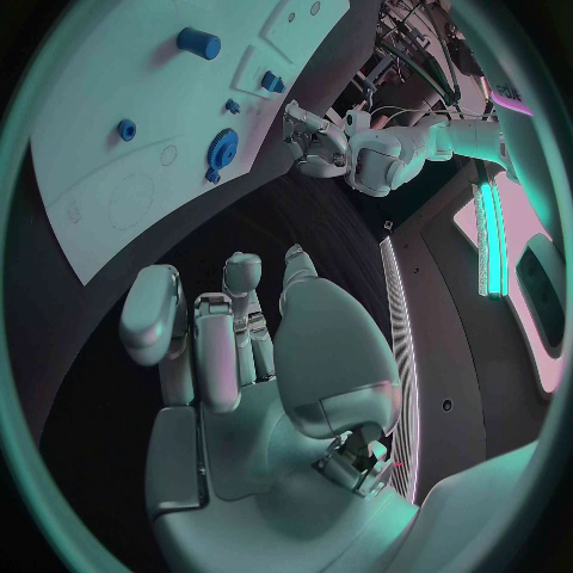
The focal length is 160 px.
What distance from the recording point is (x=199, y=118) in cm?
14.1

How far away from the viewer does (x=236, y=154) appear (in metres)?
0.278

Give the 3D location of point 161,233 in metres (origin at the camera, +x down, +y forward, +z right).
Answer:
(-0.075, 0.231, -0.214)

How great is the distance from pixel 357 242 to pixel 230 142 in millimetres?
1996

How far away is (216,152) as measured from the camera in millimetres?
204

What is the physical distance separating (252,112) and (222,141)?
0.078 m

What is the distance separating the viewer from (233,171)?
0.315m

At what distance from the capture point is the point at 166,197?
0.183 meters

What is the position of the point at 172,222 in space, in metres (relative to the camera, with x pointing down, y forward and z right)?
(-0.094, 0.247, -0.204)

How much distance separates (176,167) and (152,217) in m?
0.068

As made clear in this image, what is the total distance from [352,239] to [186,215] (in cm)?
189.3

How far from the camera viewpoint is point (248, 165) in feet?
1.183

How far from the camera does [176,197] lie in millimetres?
203

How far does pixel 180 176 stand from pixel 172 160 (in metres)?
0.034

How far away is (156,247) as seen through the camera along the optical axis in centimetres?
23.9

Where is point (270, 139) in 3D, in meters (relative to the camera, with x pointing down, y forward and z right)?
(-0.307, 0.350, -0.031)

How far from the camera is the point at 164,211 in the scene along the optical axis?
19.6cm

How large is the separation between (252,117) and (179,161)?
0.499 feet
